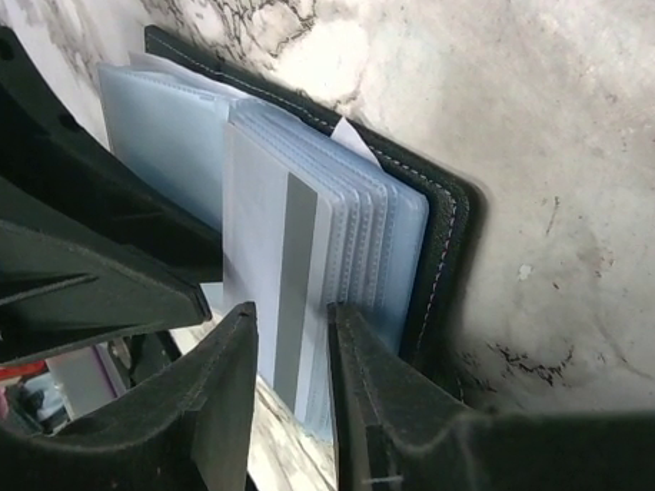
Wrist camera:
| nearer item, the spot at (429,372) vs the spot at (445,27) | The spot at (445,27). |
| Distance (the spot at (509,218), the spot at (445,27)) | 0.041 meters. |
| camera-to-spot at (509,218) distance | 0.115 meters. |
| the spot at (452,288) observed depth | 0.134 meters. |
| depth reading for the spot at (190,334) | 0.295 meters. |
